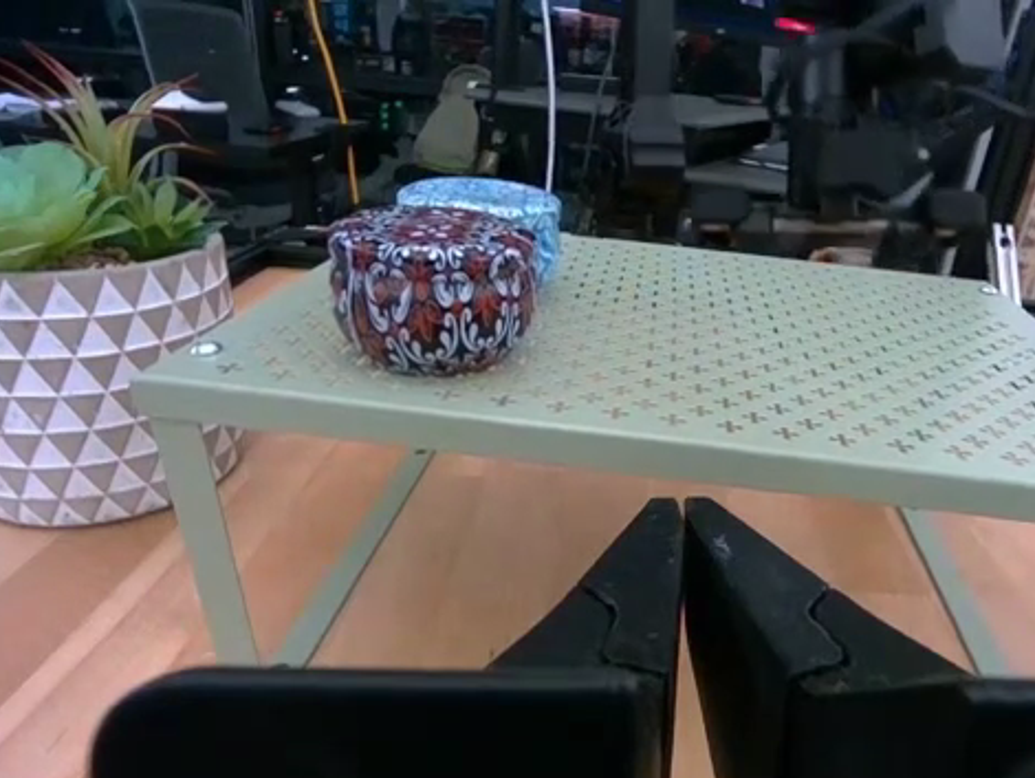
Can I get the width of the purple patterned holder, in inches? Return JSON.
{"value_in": 2.1}
